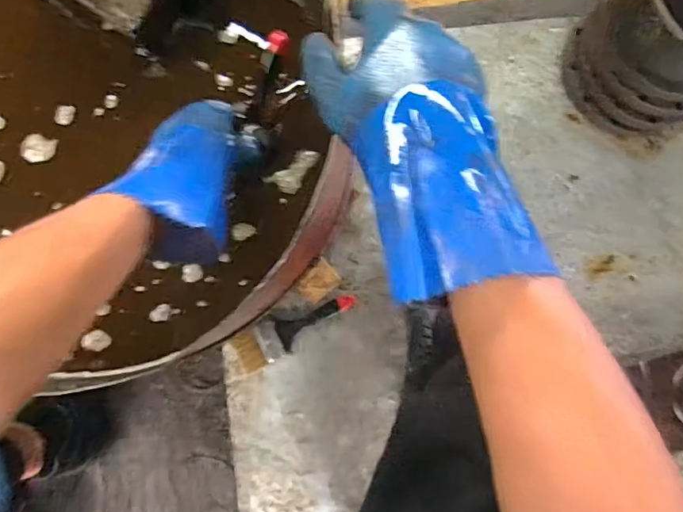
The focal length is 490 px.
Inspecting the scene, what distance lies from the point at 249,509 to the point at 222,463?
8.5 centimetres

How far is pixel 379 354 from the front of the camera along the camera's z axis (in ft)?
2.68

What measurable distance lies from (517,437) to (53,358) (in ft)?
0.96

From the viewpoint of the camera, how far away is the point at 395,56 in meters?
0.26

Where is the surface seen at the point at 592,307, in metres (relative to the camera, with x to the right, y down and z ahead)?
(0.476, 0.097, 0.882)

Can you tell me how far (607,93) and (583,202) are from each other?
20.6 cm

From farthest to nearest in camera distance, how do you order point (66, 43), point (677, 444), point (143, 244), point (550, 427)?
point (677, 444) > point (66, 43) > point (143, 244) > point (550, 427)

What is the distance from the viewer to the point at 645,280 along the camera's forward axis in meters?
0.86

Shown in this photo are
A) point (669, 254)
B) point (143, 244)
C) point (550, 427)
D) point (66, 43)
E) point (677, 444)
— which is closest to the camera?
point (550, 427)

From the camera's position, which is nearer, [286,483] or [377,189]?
[377,189]

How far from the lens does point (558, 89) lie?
88.1 centimetres

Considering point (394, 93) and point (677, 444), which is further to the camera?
point (677, 444)

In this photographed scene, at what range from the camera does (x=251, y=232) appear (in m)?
0.56

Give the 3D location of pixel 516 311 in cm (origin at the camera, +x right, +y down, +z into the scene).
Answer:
(8.9, 2.8, 24.0)

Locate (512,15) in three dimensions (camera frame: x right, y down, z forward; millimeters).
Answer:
(328, -461, 884)

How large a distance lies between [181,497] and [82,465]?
165mm

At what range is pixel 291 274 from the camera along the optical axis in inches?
25.56

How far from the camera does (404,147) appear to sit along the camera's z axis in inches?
9.76

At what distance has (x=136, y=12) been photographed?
19.63 inches

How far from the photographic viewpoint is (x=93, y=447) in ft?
2.79

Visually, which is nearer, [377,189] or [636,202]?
[377,189]

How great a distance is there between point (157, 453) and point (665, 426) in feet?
2.82

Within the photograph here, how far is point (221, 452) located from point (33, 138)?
54.5 centimetres
